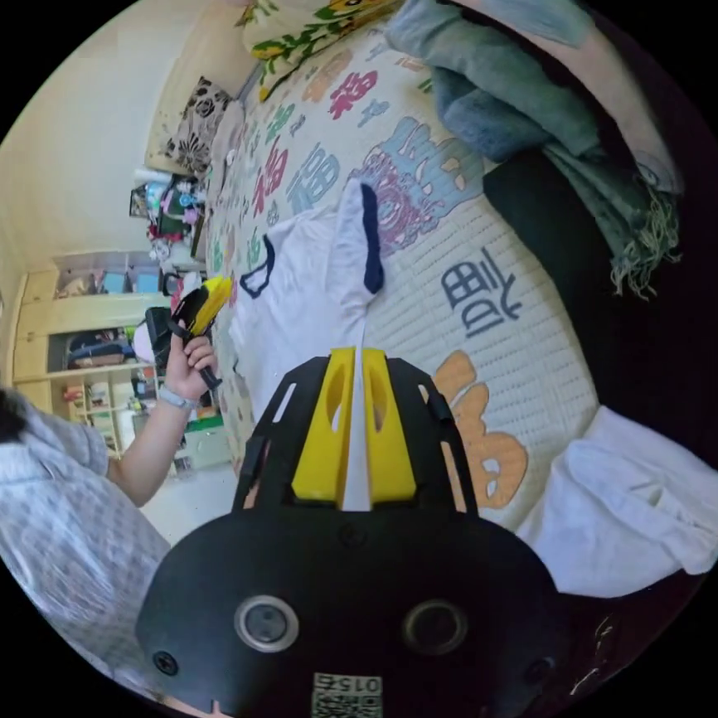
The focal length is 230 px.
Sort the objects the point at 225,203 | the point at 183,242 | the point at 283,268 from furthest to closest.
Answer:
the point at 183,242 → the point at 225,203 → the point at 283,268

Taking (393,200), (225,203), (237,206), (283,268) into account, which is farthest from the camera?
(225,203)

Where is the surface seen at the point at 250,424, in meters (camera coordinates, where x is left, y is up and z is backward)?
(0.339, -0.204, -0.671)

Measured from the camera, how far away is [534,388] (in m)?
0.158

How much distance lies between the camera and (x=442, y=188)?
187 mm

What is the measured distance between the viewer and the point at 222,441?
220.2cm

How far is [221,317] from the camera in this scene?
0.820 metres

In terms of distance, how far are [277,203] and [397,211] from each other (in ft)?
1.107

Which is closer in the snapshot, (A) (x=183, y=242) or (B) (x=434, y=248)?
(B) (x=434, y=248)

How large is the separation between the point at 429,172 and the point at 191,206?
197.0cm

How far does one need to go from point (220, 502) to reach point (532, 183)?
137.92 inches

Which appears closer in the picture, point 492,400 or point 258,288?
point 492,400

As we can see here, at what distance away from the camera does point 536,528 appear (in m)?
0.132

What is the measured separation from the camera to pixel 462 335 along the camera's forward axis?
196mm

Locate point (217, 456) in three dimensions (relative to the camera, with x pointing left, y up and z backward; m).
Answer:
(1.534, -1.059, -2.144)

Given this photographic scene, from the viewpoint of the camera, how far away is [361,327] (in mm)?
280

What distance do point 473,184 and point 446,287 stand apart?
10.5 centimetres

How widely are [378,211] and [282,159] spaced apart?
382mm

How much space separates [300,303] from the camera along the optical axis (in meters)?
0.374

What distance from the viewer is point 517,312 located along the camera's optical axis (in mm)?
163

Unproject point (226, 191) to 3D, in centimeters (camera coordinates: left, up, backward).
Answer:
(62.6, 78.8, -83.4)

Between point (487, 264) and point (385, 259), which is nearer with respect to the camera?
point (487, 264)

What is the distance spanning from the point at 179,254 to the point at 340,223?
7.116ft
